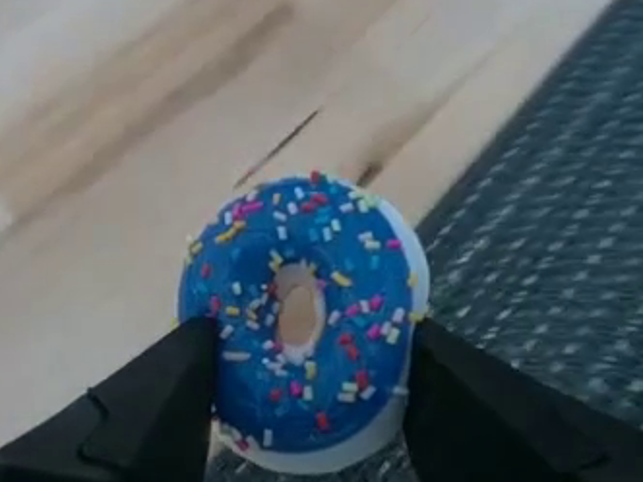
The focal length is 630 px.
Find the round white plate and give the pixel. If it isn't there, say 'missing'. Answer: missing
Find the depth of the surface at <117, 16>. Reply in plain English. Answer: 16.0 centimeters, roughly.
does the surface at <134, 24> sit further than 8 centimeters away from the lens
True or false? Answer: True.
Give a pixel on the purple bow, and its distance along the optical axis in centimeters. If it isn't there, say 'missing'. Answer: missing
